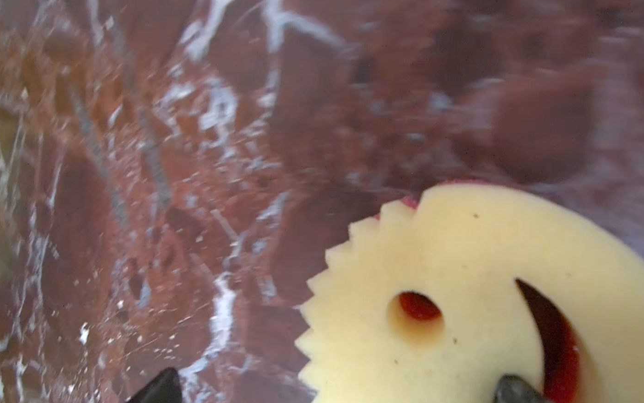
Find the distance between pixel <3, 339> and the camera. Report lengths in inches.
11.0 inches
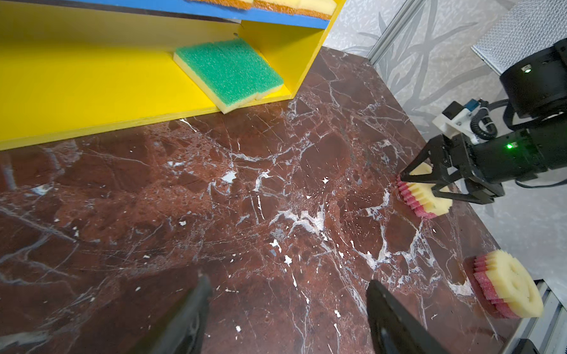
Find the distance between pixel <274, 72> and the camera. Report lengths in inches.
15.2 inches
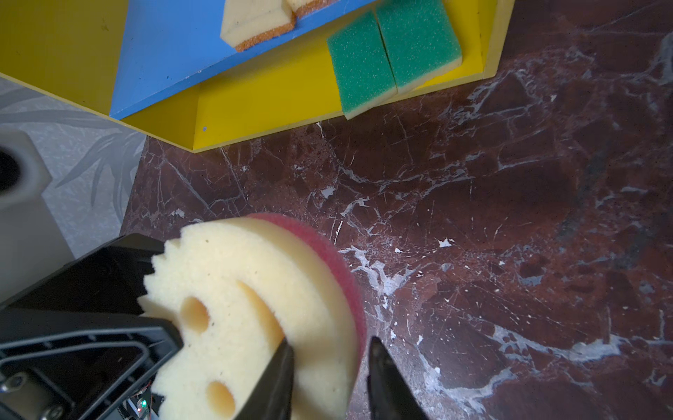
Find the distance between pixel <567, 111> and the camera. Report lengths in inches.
8.8 inches
